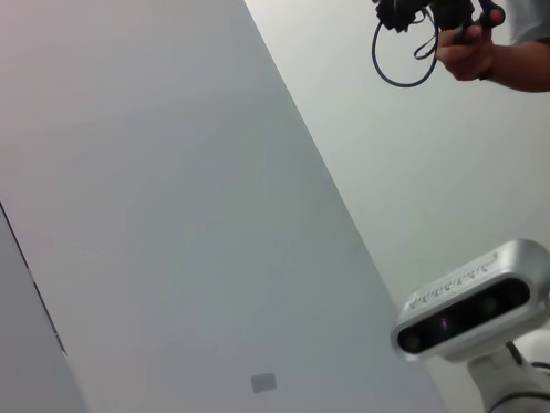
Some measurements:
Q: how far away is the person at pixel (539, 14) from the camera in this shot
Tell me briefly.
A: Depth: 1.02 meters.
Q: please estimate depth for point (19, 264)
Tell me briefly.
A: The camera is 0.81 meters from point (19, 264).
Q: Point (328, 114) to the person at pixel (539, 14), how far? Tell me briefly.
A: ~1.50 meters
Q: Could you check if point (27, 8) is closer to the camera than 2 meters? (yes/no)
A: yes
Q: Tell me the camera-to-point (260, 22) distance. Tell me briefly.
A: Its depth is about 2.62 meters.
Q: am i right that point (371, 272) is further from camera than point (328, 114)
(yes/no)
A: no
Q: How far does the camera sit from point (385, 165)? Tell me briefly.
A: The camera is 2.42 meters from point (385, 165).
